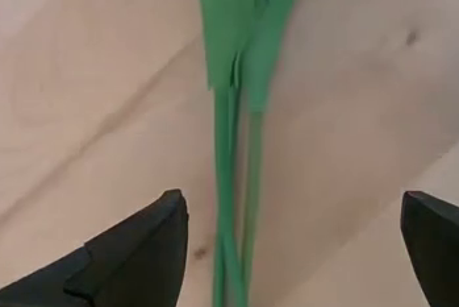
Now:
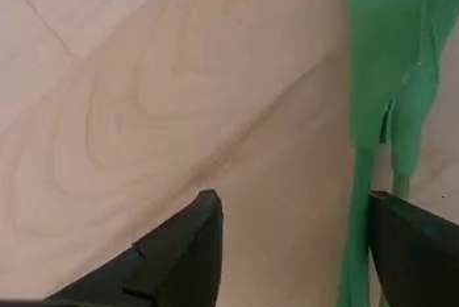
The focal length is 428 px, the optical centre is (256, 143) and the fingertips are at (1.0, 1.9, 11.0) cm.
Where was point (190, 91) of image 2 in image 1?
[95, 61]
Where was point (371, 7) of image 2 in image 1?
out of view
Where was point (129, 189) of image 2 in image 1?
[50, 140]
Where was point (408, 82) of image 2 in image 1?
[250, 38]
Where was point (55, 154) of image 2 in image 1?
out of view
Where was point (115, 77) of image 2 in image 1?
[36, 51]
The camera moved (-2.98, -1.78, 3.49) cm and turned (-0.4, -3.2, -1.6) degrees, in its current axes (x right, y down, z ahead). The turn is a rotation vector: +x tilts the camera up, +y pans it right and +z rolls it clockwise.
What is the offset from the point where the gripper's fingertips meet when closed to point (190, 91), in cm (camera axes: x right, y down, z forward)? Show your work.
In image 1: (95, 61)
Lens distortion: small
With the camera's turn undone = (95, 61) rotated by (0.4, 3.2, 1.6) degrees = (124, 55)
Parallax in x = 124 - 190 = -66 px
Pixels from centre = 124 - 256 = -132 px
Depth = (focal length * move right - pixels from centre * move ahead) / parallax = (428 * (-2.98) - (-132) * 3.49) / (-66) = (-1275.44 - (-460.68)) / (-66) = -814.76 / (-66) = 12.3 cm
Right of the camera = (x - centre x) * depth / focal length = (190 - 256) * 12.3 / 428 = -1.9 cm
Down from the camera = (y - centre y) * depth / focal length = (91 - 143) * 12.3 / 428 = -1.5 cm
Offset = (right, down, depth) - fingertips = (-1.9, -1.5, 12.3) - (1.0, 1.9, 11.0) = (-2.9, -3.4, 1.3) cm
Between the fingers? no
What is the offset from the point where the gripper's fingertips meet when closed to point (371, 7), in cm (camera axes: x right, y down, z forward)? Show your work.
In image 1: out of view, so can't triangulate
Depth by eye ≈ 9.9 cm
Right of the camera = (x - centre x) * depth / focal length = (371 - 256) * 9.9 / 428 = 2.7 cm
Down from the camera = (y - centre y) * depth / focal length = (7 - 143) * 9.9 / 428 = -3.1 cm
Offset = (right, down, depth) - fingertips = (2.7, -3.1, 9.9) - (1.0, 1.9, 11.0) = (1.7, -5.0, -1.1) cm
Between the fingers? no
